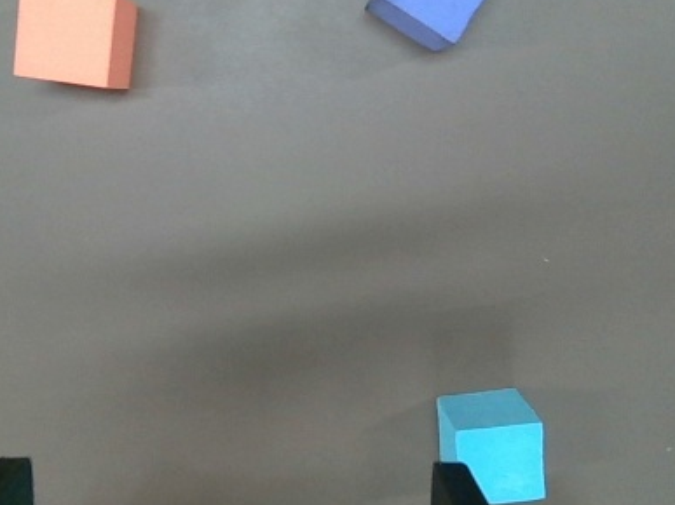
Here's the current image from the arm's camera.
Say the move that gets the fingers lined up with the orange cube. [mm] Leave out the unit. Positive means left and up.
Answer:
117, 156
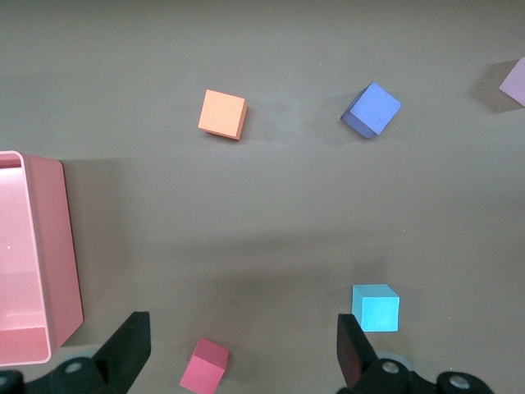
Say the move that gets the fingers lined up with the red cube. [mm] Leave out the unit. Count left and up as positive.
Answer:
92, -240
